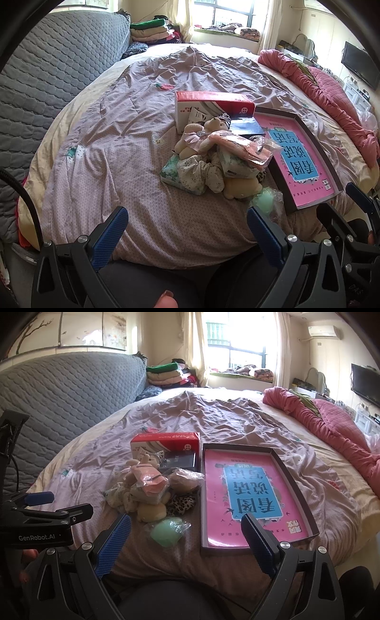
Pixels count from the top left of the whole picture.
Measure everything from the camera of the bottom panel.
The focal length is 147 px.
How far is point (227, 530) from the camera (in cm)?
23.4
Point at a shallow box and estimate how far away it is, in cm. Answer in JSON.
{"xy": [261, 486], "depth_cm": 31.3}
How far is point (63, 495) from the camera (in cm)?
29.3
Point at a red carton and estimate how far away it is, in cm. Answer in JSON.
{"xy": [164, 441], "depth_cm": 34.4}
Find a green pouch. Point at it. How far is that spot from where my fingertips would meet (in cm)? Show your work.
Where the fingertips would meet: at (188, 514), depth ≈ 12.9 cm
Green pouch: at (167, 531), depth ≈ 20.8 cm
Ahead = object depth - fingertip depth = 20.8 - 12.9 = 7.9 cm
Right of the fingertips ≈ -3.1 cm
Down from the fingertips ≈ 5.0 cm
Distance = √(ahead² + right² + down²) = √(7.9² + (-3.1)² + 5.0²) = 9.8 cm
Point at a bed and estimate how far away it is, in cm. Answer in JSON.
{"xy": [237, 418], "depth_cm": 67.3}
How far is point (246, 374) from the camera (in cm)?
241.2
